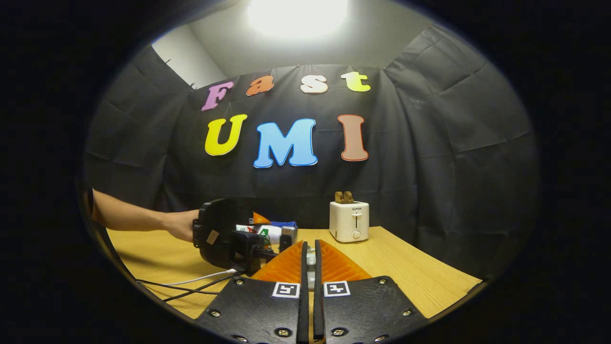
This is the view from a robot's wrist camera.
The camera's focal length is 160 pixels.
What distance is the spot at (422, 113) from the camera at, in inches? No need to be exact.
23 in

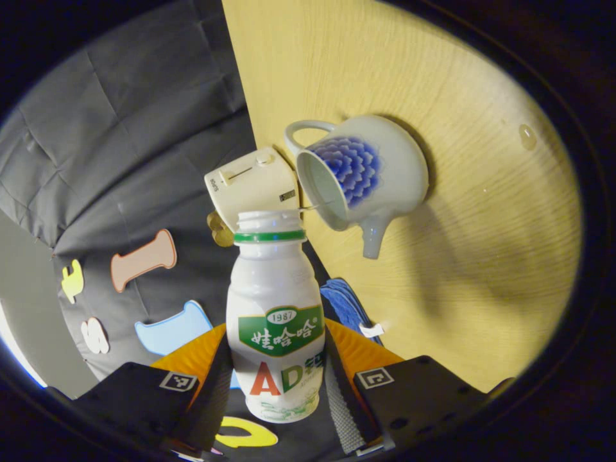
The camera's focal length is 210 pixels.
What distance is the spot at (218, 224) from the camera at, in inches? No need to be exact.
16 in

